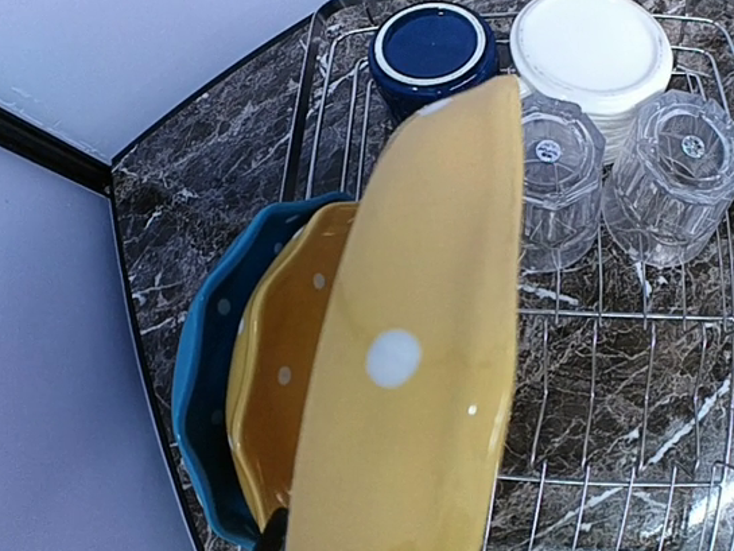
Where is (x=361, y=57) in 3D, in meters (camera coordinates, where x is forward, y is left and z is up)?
(0.413, 0.003, 0.210)

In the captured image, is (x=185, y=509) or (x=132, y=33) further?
(x=132, y=33)

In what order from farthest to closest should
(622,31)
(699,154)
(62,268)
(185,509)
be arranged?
1. (62,268)
2. (185,509)
3. (622,31)
4. (699,154)

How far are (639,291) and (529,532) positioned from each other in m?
0.184

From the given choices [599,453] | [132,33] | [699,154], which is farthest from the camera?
[132,33]

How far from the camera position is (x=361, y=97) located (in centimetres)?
40.2

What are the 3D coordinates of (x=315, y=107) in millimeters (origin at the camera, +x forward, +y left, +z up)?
(416, 47, 159)

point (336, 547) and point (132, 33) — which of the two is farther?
point (132, 33)

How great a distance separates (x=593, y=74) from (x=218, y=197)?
0.344m

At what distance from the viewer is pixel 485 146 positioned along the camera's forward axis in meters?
0.066

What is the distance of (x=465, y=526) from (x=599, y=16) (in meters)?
0.289

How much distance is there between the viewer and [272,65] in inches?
17.67

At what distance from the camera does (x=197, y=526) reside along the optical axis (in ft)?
1.175

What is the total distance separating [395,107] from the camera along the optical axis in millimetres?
286

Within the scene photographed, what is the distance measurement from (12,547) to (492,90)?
0.397 metres

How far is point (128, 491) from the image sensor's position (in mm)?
367

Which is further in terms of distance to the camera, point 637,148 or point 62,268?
point 62,268

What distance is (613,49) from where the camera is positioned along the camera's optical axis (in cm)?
22.0

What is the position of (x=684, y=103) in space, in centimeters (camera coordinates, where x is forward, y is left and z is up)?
(19.9, -17.4, 9.3)

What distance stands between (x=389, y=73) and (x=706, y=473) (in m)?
0.342

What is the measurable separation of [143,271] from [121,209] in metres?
0.094

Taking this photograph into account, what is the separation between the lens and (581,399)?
0.945 ft

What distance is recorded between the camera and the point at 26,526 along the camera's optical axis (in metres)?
0.250
